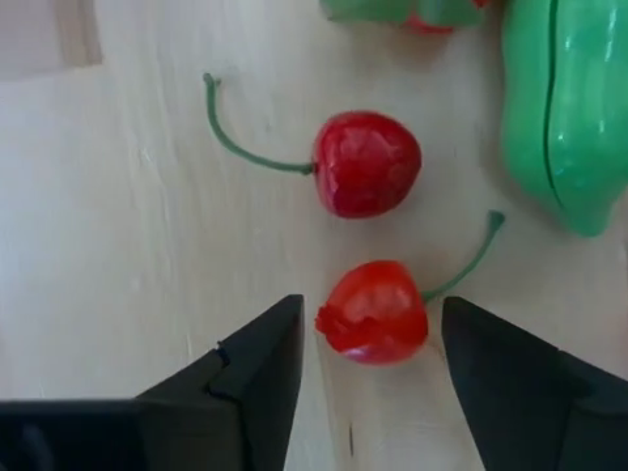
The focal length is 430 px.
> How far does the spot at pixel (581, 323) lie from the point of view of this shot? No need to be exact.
0.11 metres
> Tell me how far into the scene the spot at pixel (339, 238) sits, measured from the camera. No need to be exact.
0.11 metres
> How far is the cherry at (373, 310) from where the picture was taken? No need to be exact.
0.10 metres
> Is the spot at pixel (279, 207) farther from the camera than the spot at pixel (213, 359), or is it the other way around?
the spot at pixel (279, 207)
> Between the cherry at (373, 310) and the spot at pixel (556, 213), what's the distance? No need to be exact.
0.05 metres
